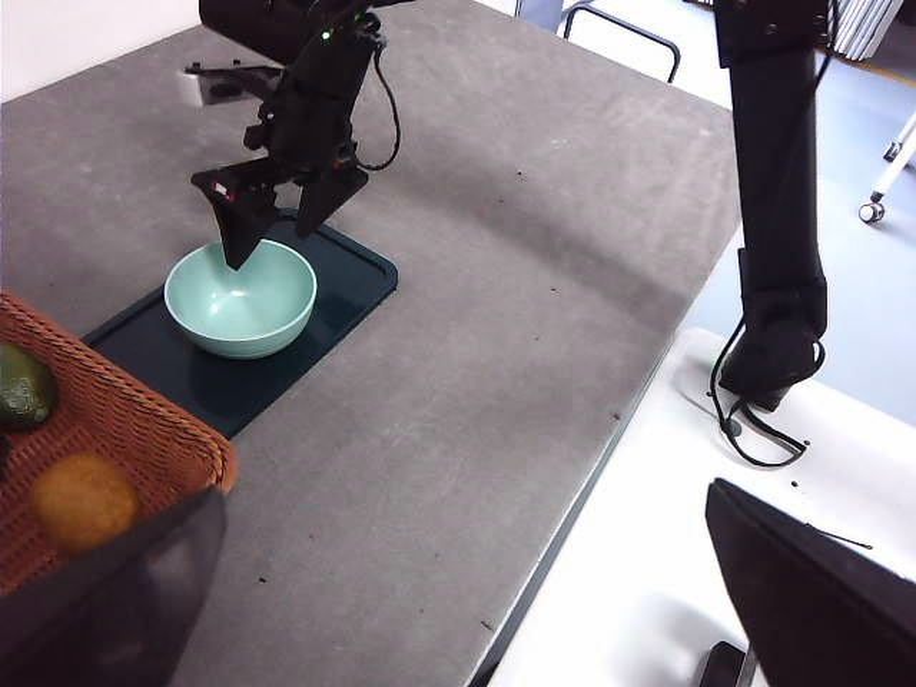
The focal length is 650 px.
Prompt: How far does the hand have to reach forward to get level with the yellowish fruit? (in centimeters) Reply in plain English.
Response: Something like 25.4 centimetres.

Prompt: Is the gripper to the left of the basket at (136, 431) in the image? Return a boolean.
Response: false

Prompt: The yellowish fruit sideways from the fingers: how far? (in centimeters) Reply in plain English.
Response: Roughly 24.8 centimetres left.

Prompt: In gripper-forward terms, how far away is the basket from the tips? (in centimeters) Reply in plain English.
Response: Something like 31.7 centimetres.

